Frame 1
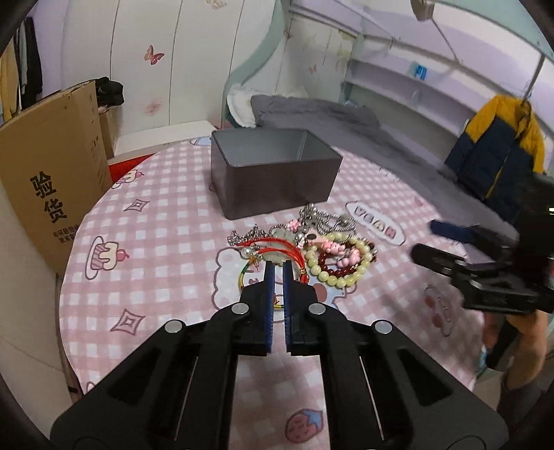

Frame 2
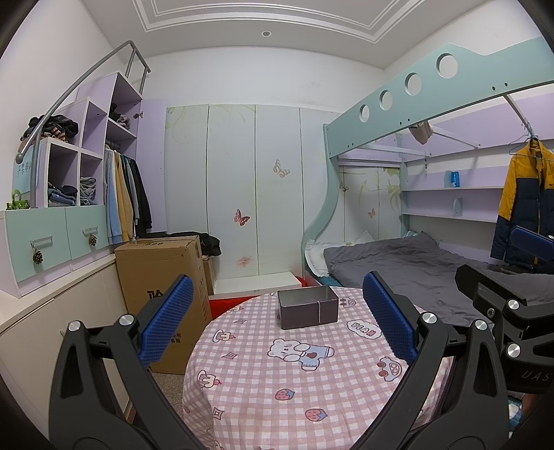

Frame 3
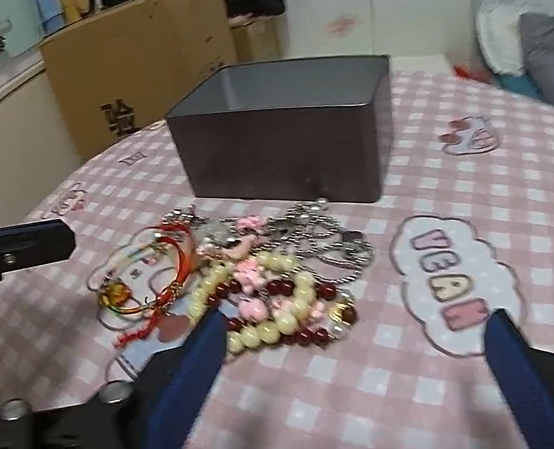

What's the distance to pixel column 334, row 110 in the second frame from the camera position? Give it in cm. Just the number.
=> 183.6
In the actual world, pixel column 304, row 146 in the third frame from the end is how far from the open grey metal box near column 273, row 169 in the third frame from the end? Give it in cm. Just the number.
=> 12.7
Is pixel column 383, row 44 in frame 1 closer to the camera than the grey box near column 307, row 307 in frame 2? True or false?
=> False
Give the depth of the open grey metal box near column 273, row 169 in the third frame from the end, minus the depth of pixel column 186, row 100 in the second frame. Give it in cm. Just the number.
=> -132.8
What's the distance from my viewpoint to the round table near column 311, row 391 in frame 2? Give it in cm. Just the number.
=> 25.3
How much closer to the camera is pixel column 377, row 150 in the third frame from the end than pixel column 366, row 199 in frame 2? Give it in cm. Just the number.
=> 84.1
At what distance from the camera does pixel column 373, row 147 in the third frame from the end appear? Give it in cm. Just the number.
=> 108.9
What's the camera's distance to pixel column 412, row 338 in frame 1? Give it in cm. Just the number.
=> 14.8
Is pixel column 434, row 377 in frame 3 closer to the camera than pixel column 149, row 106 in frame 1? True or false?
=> True
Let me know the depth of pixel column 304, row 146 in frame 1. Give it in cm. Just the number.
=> 31.2
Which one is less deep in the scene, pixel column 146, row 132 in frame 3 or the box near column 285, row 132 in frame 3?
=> box near column 285, row 132 in frame 3
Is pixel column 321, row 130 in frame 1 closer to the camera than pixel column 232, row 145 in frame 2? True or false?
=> True
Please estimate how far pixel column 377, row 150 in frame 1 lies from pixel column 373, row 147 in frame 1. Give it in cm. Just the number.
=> 4.5
